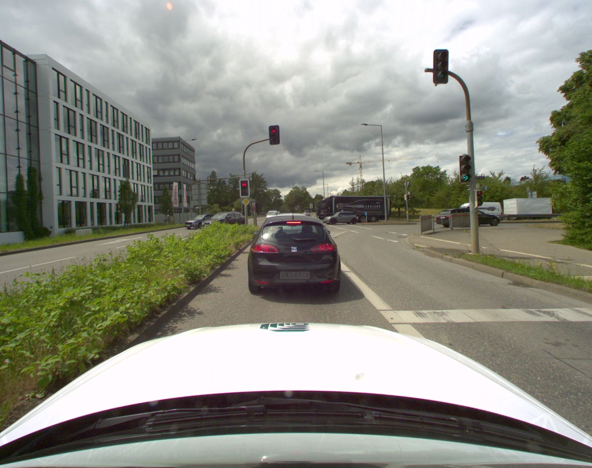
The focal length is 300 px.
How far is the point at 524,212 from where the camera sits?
37.7 metres

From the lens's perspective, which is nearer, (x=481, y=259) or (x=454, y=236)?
(x=481, y=259)

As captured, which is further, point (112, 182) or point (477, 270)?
point (112, 182)

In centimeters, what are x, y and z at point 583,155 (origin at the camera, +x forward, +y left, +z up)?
(1093, -1014, 279)

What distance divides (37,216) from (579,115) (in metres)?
41.2

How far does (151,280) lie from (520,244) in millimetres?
13664

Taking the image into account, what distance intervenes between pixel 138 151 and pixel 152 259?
49.2 m

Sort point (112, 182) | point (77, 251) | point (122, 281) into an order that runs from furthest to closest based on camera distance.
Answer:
point (112, 182) → point (77, 251) → point (122, 281)

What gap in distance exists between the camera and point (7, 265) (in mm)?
9408

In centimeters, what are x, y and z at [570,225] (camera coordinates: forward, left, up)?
(1292, -1123, 38)

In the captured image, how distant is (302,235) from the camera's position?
5.93m

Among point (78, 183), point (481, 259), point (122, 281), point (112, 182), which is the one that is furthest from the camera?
point (112, 182)

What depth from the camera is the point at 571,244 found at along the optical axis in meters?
12.3

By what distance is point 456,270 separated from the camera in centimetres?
769

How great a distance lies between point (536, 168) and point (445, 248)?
2096 inches

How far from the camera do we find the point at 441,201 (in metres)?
52.4

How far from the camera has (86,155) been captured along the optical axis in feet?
114

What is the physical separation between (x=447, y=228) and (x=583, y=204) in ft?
34.3

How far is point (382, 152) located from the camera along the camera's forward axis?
3124cm

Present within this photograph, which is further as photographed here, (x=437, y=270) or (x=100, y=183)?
(x=100, y=183)

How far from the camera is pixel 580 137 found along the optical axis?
35.0 feet

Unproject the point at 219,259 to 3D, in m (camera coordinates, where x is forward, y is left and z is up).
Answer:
(7.32, 1.93, -0.60)

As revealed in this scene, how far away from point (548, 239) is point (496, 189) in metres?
32.4
